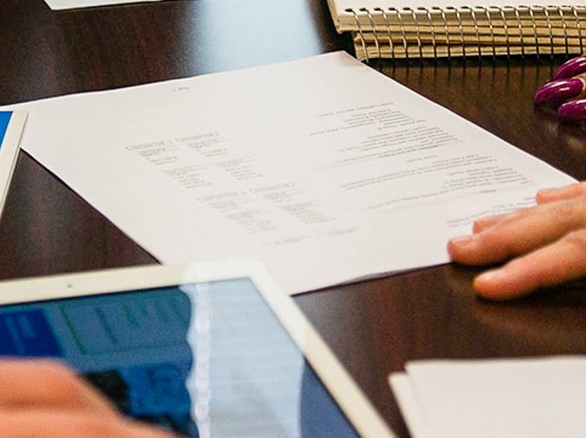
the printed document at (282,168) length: 26.0 cm
